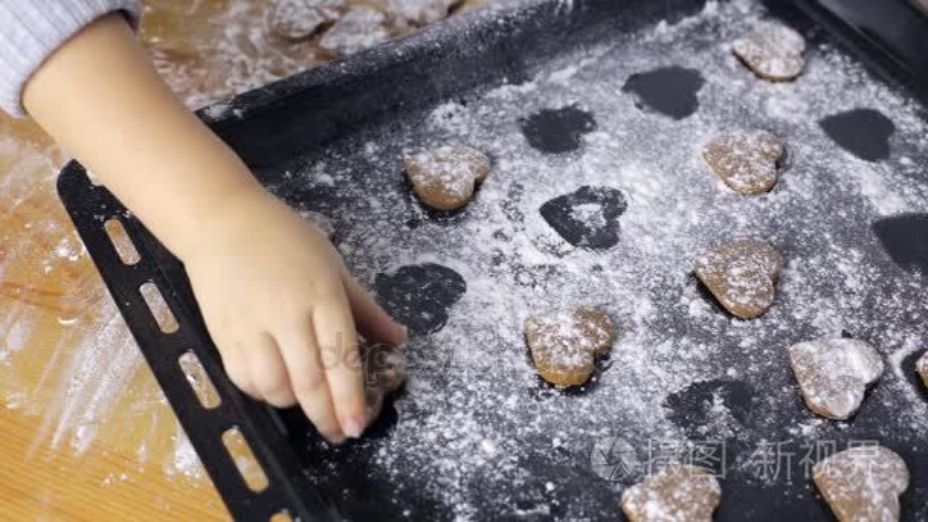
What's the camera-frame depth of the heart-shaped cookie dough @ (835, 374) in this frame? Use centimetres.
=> 64.3
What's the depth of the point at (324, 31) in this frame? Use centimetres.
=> 83.4
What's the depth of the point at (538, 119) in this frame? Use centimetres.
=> 75.8
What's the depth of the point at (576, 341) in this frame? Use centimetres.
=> 64.6
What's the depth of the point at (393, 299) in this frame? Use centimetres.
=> 66.9
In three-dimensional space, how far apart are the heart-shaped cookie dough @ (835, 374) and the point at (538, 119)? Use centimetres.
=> 22.1
